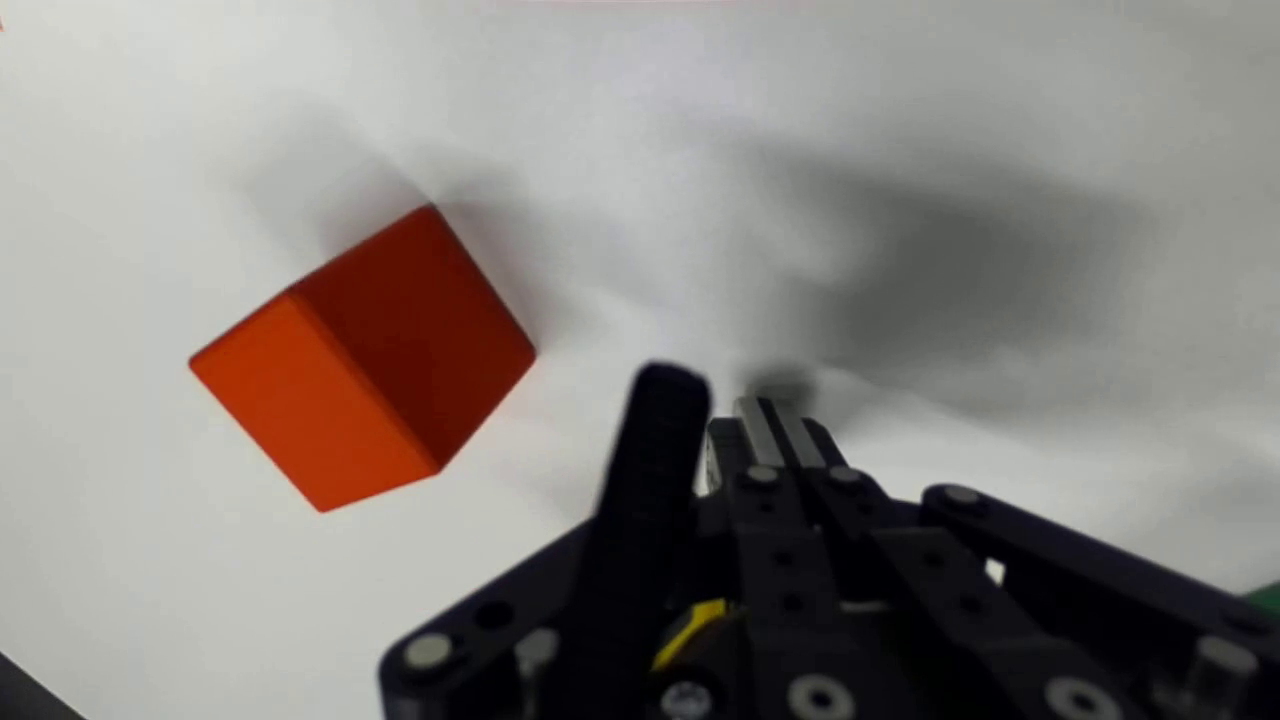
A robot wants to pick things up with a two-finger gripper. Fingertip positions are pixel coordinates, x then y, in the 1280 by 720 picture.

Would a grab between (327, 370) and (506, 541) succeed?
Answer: No

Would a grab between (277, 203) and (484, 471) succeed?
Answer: Yes

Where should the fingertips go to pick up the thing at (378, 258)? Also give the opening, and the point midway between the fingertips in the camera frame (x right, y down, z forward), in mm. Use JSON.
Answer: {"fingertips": [[283, 246], [487, 445]], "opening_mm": 72, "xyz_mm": [-62, -2, 178]}

